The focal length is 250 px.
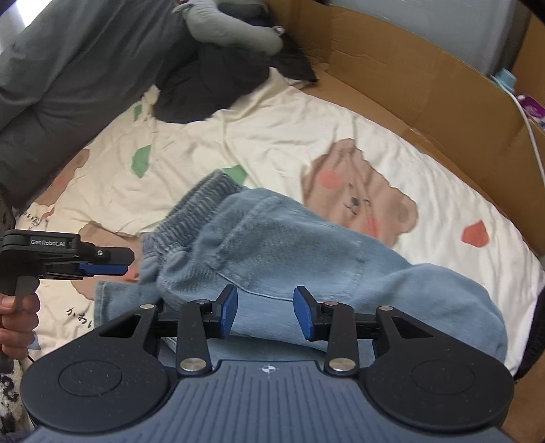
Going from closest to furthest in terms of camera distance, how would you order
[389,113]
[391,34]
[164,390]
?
1. [164,390]
2. [391,34]
3. [389,113]

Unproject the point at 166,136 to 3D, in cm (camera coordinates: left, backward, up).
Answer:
(22.2, -46.2, 19.9)

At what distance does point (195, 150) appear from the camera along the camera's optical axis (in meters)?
0.44

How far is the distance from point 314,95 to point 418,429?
640mm

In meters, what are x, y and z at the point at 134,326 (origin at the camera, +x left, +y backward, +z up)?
(0.049, -0.075, -0.033)

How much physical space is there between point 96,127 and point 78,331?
1.628ft

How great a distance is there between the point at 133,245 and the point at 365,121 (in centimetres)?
50.2

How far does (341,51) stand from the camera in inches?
20.43

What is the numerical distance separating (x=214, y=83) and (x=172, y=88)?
4.53 inches

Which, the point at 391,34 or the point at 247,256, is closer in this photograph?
the point at 247,256

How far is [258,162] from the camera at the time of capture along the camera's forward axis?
1.415 feet

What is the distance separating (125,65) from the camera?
430mm

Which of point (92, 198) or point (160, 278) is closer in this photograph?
point (160, 278)

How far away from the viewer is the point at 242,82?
475mm

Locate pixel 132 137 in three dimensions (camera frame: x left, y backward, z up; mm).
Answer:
(324, -488, 221)

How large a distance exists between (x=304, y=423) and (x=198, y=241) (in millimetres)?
272

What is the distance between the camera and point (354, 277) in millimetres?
308

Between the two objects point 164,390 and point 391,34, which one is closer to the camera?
point 164,390

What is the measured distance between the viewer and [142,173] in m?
0.43

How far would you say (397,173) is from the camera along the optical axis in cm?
41.1

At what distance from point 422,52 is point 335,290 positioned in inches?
19.71

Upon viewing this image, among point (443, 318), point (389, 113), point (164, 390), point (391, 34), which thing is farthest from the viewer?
point (389, 113)

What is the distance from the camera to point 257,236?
0.30 metres
